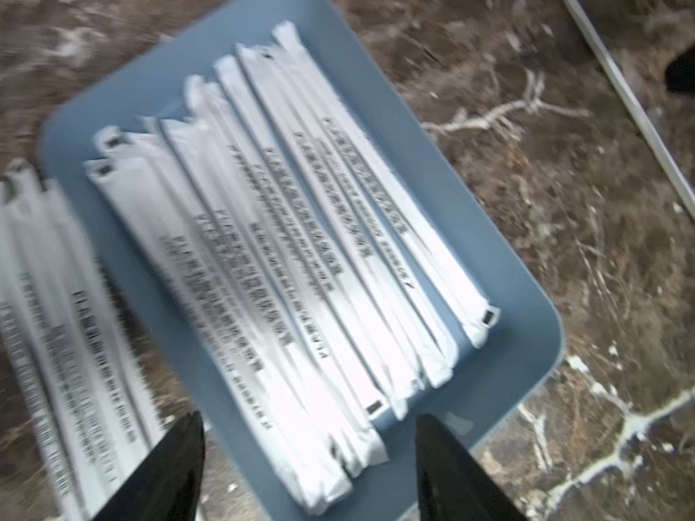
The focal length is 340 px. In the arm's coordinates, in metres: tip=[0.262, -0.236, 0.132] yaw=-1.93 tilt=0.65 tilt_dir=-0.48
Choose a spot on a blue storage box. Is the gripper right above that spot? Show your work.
Blue storage box: pixel (328, 25)
Going straight down, the gripper lands at: (284, 360)
Error right in the image ≈ 0.025 m
Error up in the image ≈ 0.193 m
Image right, in the arm's axes = (cos(yaw), sin(yaw)) = (cos(-1.93), sin(-1.93)) = (-0.352, -0.936)
Image up, in the arm's axes = (-sin(yaw), cos(yaw)) = (0.936, -0.352)
Move = error right * image right + error up * image up = 0.025 * (-0.352, -0.936) + 0.193 * (0.936, -0.352) = (0.172, -0.091) m
New position = tip + move = (0.262, -0.236) + (0.172, -0.091) = (0.434, -0.327) m
Length of the move = sqrt(0.172^2 + (-0.091)^2) = 0.195 m
Lined up (within 0.02 m)? 0.195 >= 0.02, so no
